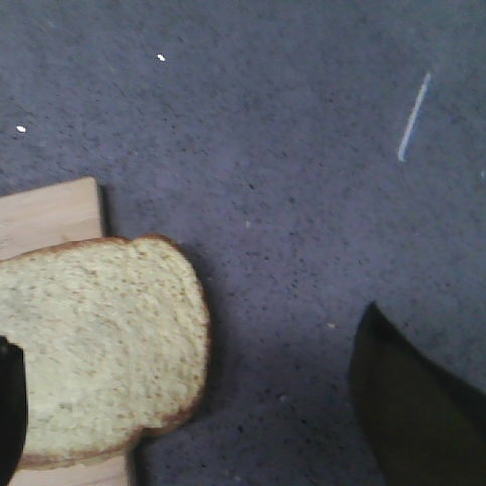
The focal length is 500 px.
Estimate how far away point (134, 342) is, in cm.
24.7
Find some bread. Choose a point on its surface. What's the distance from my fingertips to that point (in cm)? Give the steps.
Where the fingertips would meet: at (186, 368), depth ≈ 11.7 cm
Bread: at (106, 314), depth ≈ 25.7 cm
Ahead = object depth − fingertip depth = 25.7 − 11.7 = 14.0 cm
Right of the fingertips ≈ -3.8 cm
Down from the fingertips ≈ 1.1 cm
Distance = √(ahead² + right² + down²) = √(14.0² + (-3.8)² + 1.1²) = 14.5 cm
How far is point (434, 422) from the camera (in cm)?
8.1
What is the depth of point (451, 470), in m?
0.08
